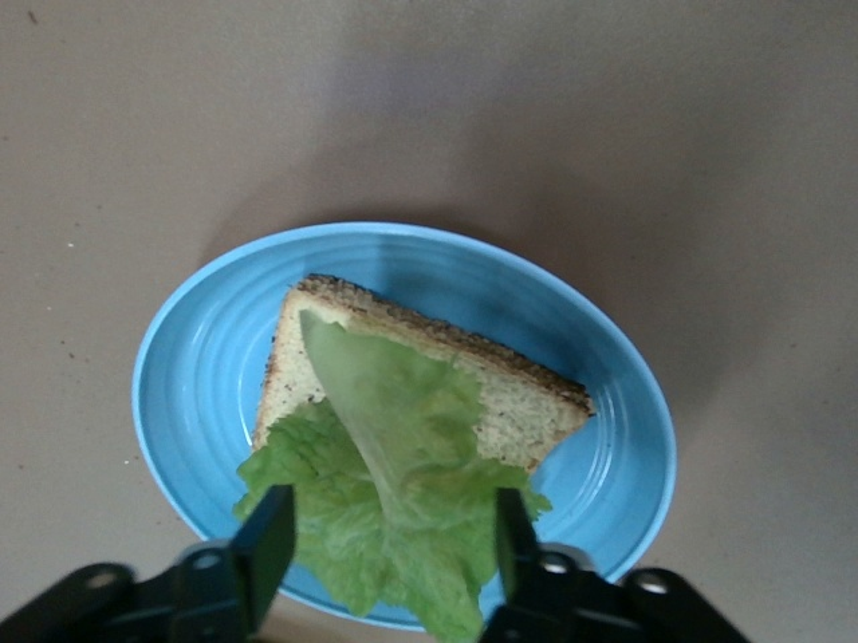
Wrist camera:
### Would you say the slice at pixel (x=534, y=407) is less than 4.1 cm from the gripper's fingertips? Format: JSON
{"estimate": false}

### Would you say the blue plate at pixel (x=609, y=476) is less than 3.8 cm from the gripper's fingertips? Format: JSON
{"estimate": false}

